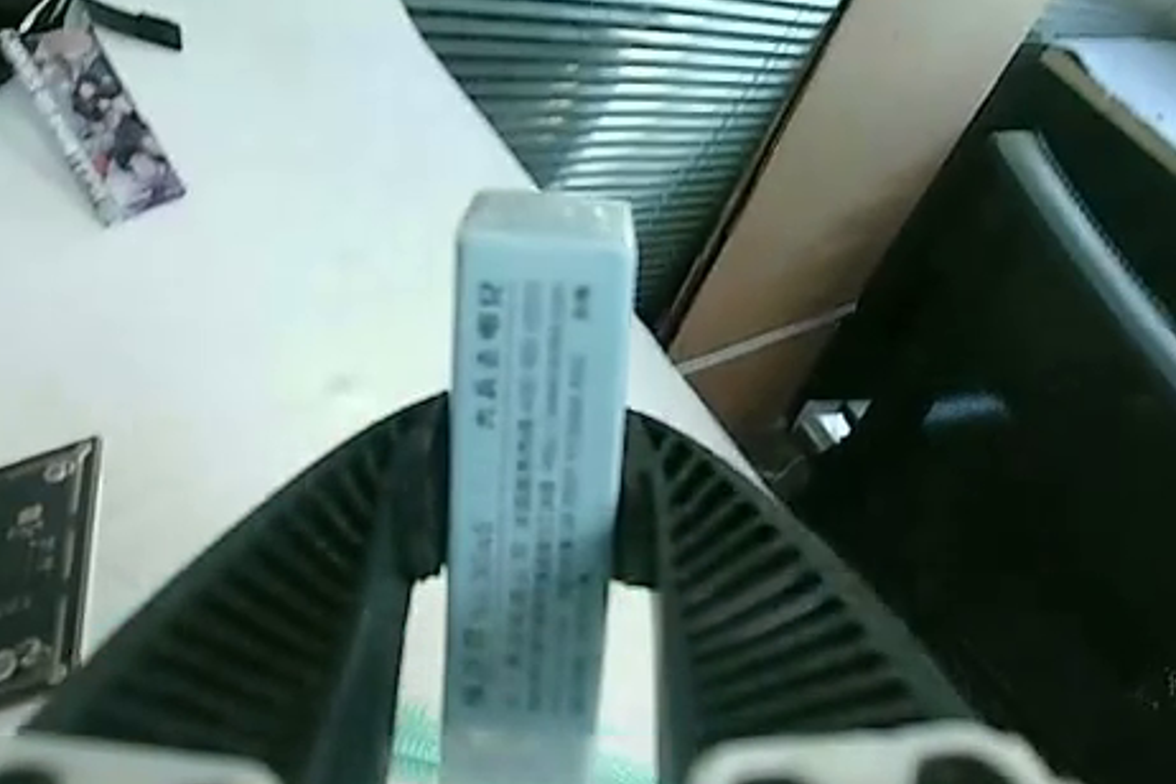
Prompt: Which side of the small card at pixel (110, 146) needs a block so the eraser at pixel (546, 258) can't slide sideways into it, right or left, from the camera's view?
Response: right

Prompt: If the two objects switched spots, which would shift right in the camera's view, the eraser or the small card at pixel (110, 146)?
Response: the small card

